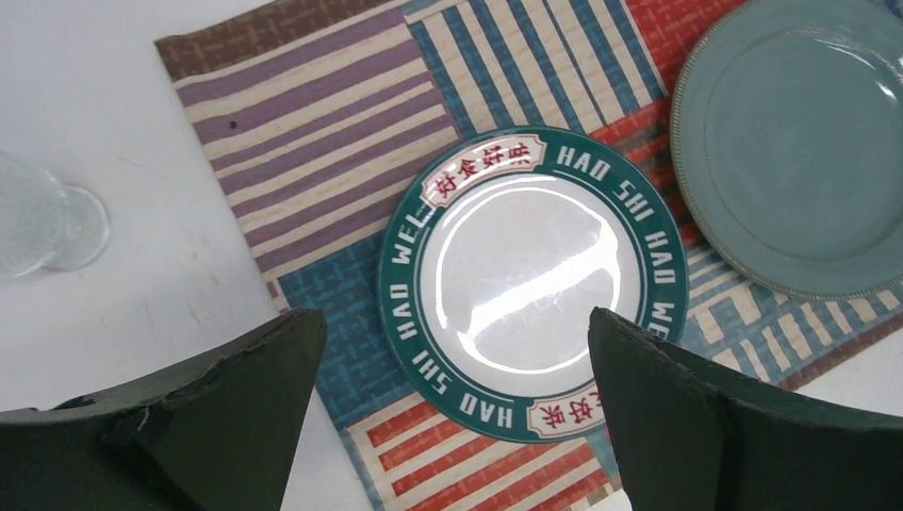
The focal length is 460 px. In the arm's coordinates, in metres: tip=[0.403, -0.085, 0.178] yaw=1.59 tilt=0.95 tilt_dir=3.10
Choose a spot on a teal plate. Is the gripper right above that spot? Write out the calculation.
Teal plate: at (788, 109)
Where the gripper would land: (434, 304)
Offset right in the picture ≈ 0.254 m
Offset up in the picture ≈ 0.141 m
Picture right, in the arm's axes = (cos(yaw), sin(yaw)) = (cos(1.59), sin(1.59)) = (-0.019, 1.000)
Picture up, in the arm's axes = (-sin(yaw), cos(yaw)) = (-1.000, -0.019)
Move = offset right · picture right + offset up · picture up = 0.254 · (-0.019, 1.000) + 0.141 · (-1.000, -0.019) = (-0.146, 0.251) m
New position = tip + move = (0.403, -0.085) + (-0.146, 0.251) = (0.257, 0.166) m
Length of the move = √((-0.146)² + 0.251²) = 0.290 m
Lined up (within 0.02 m)? 0.290 ≥ 0.02, so no
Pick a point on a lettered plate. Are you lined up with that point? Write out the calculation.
Lettered plate: at (535, 238)
Where the gripper would land: (434, 304)
Offset right in the picture ≈ 0.067 m
Offset up in the picture ≈ 0.044 m
Picture right, in the arm's axes = (cos(yaw), sin(yaw)) = (cos(1.59), sin(1.59)) = (-0.019, 1.000)
Picture up, in the arm's axes = (-sin(yaw), cos(yaw)) = (-1.000, -0.019)
Move = offset right · picture right + offset up · picture up = 0.067 · (-0.019, 1.000) + 0.044 · (-1.000, -0.019) = (-0.045, 0.066) m
New position = tip + move = (0.403, -0.085) + (-0.045, 0.066) = (0.358, -0.019) m
Length of the move = √((-0.045)² + 0.066²) = 0.080 m
Lined up (within 0.02 m)? 0.080 ≥ 0.02, so no
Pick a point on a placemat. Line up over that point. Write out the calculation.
Placemat: at (330, 89)
Where the gripper would land: (434, 304)
Offset right in the picture ≈ -0.071 m
Offset up in the picture ≈ 0.142 m
Picture right, in the arm's axes = (cos(yaw), sin(yaw)) = (cos(1.59), sin(1.59)) = (-0.019, 1.000)
Picture up, in the arm's axes = (-sin(yaw), cos(yaw)) = (-1.000, -0.019)
Move = offset right · picture right + offset up · picture up = -0.071 · (-0.019, 1.000) + 0.142 · (-1.000, -0.019) = (-0.141, -0.074) m
New position = tip + move = (0.403, -0.085) + (-0.141, -0.074) = (0.262, -0.159) m
Length of the move = √((-0.141)² + (-0.074)²) = 0.159 m
Lined up before the move (within 0.02 m)? 0.159 ≥ 0.02, so no
